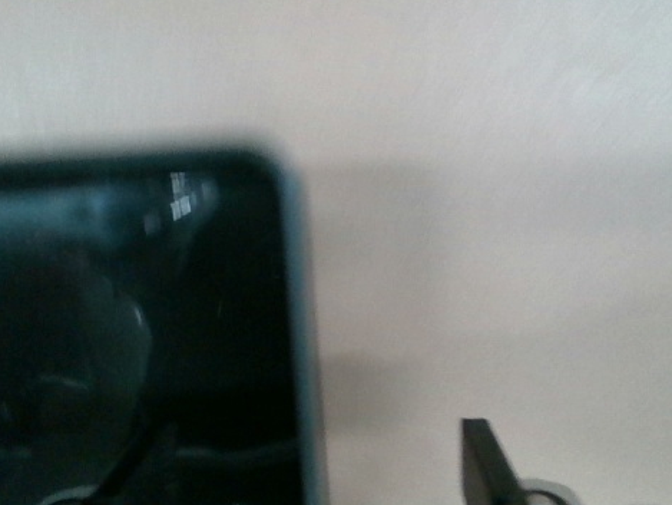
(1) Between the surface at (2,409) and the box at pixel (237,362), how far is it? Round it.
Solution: Around 10 cm, point to point.
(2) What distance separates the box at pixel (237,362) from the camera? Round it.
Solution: It's roughly 24 cm from the lens.
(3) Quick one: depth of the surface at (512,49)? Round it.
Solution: Depth: 23 cm.
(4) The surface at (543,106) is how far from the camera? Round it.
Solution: It's 24 cm away.
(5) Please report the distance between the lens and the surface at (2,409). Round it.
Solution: Approximately 24 cm.
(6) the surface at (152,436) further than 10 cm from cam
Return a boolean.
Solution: True
